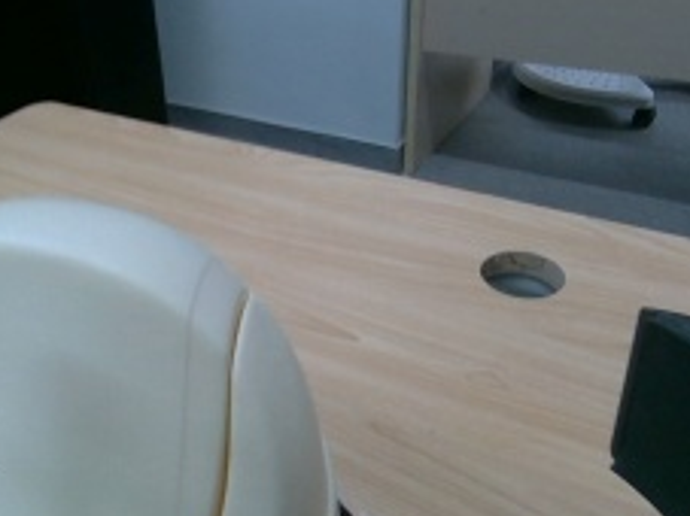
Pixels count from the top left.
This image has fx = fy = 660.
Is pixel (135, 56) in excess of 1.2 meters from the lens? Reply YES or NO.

YES

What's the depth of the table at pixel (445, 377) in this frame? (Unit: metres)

0.359 meters

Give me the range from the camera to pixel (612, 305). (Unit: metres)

0.409 meters

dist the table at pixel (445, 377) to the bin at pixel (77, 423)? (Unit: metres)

0.265 meters

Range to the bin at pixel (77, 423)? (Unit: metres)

0.116 meters

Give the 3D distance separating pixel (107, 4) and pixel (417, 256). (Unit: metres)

1.421 meters

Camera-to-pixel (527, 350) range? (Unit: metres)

0.377 meters

